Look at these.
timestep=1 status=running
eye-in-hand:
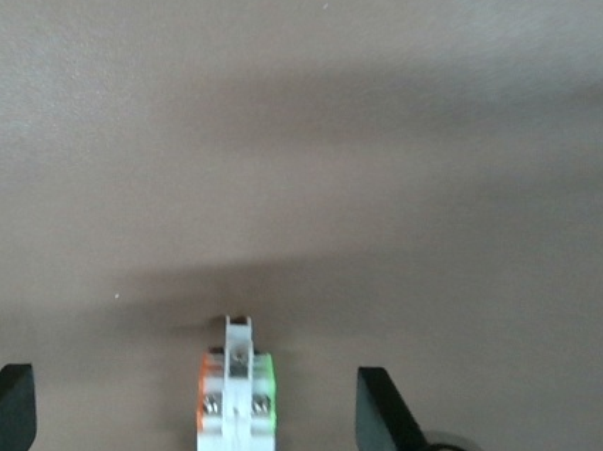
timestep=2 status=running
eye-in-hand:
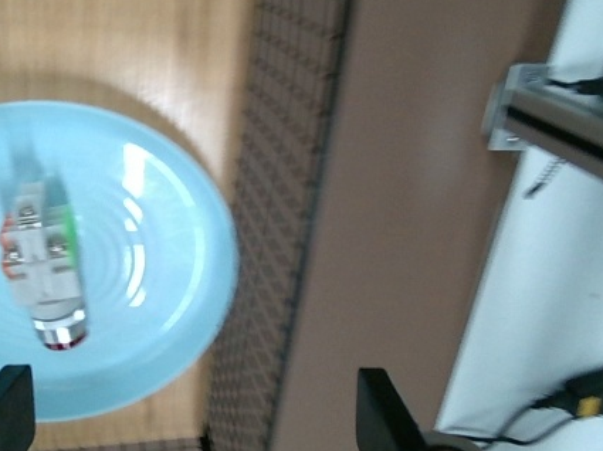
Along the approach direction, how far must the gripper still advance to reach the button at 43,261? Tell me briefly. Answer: Estimated 10.5 centimetres.
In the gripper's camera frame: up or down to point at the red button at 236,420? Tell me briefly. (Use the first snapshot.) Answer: Looks like down.
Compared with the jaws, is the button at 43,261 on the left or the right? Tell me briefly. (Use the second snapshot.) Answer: Left, that's it.
